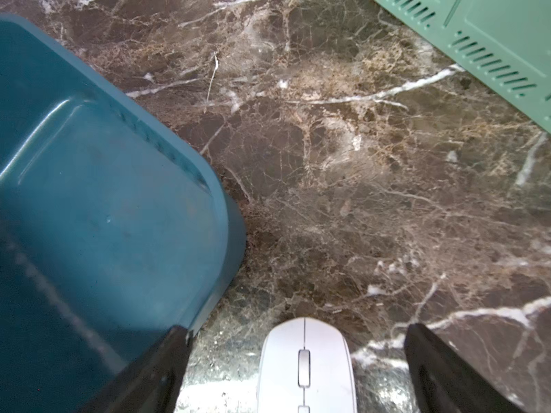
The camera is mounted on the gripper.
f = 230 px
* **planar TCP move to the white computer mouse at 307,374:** 0.3 inches to the right, then 2.0 inches down
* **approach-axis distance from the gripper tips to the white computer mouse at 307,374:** 0.6 inches
